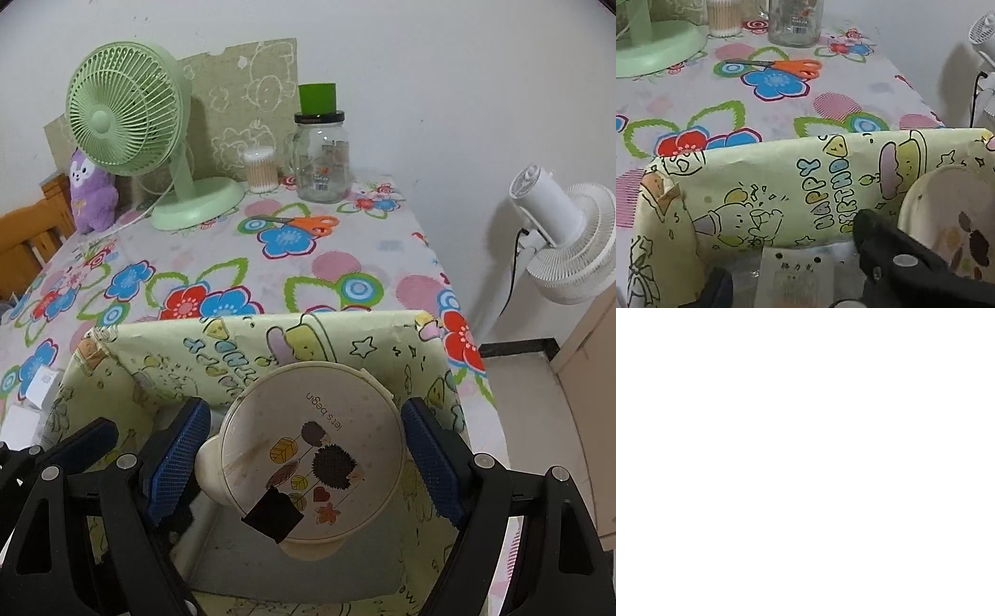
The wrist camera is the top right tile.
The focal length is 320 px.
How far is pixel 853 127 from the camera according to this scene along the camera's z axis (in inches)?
12.62

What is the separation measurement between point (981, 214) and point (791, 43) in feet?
1.25

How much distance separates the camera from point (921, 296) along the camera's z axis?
69 millimetres

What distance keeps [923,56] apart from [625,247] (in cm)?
70.5

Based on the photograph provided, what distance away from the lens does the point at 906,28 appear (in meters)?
0.63

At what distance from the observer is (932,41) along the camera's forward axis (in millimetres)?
666

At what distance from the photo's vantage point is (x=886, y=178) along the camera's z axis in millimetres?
171

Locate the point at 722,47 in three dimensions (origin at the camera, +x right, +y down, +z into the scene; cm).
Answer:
(-12.0, -16.0, 44.4)

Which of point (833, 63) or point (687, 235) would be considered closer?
point (687, 235)

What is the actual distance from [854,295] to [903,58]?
2.056 feet

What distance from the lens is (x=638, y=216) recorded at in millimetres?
109

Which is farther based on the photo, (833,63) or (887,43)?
(887,43)

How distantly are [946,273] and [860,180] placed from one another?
94mm

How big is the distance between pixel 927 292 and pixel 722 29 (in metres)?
0.49

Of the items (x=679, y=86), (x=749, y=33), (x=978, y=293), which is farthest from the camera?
(x=749, y=33)

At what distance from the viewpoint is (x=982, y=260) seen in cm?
12.3

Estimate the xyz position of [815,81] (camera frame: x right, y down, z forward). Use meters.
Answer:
(0.012, -0.089, 0.383)

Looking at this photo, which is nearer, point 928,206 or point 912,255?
point 912,255

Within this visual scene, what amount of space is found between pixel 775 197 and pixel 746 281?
63mm

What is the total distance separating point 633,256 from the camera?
97 mm

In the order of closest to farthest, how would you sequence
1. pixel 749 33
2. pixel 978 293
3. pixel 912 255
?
pixel 978 293, pixel 912 255, pixel 749 33

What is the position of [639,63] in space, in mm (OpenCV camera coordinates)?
(-222, -130, 381)

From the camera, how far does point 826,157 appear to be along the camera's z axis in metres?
0.15
